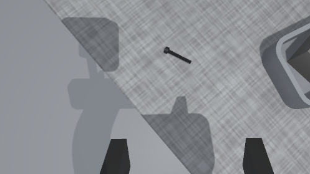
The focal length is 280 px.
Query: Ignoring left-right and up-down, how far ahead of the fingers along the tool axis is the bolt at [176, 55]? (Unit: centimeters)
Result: 17.6 centimeters.
